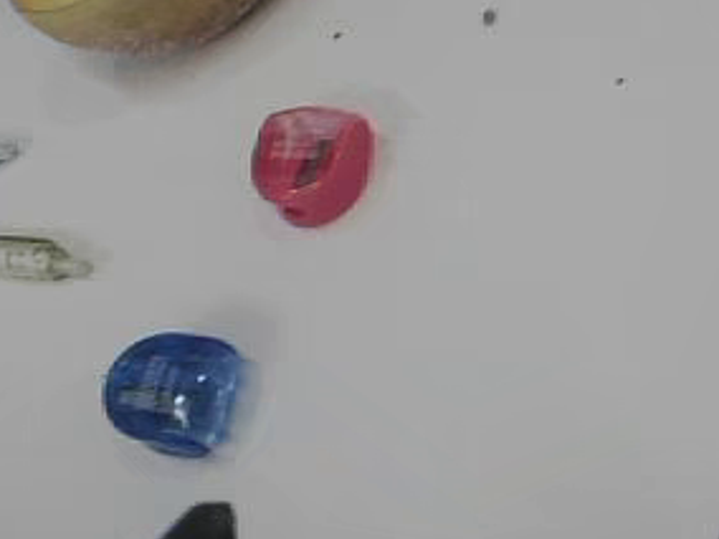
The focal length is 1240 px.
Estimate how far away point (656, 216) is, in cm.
37.4
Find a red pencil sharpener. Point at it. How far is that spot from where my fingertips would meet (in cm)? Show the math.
Where the fingertips would meet: at (472, 533), depth ≈ 12.1 cm
Red pencil sharpener: at (312, 155), depth ≈ 40.5 cm
Ahead = object depth - fingertip depth = 40.5 - 12.1 = 28.4 cm
Right of the fingertips ≈ -5.5 cm
Down from the fingertips ≈ -6.4 cm
Straight-line distance = √(ahead² + right² + down²) = √(28.4² + (-5.5)² + (-6.4)²) = 29.6 cm
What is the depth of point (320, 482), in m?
0.371
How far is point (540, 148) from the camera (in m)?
0.399
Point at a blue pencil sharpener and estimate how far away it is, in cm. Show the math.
Location: (170, 385)
Edge pixels: (107, 375), (232, 406)
Size in pixels = √((232 - 107)² + (406 - 375)²) = 129 px
Physical size ≈ 4.2 cm
Depth = focal length · physical size / size in pixels = 1240 · 4.2 / 129 = 40.4 cm
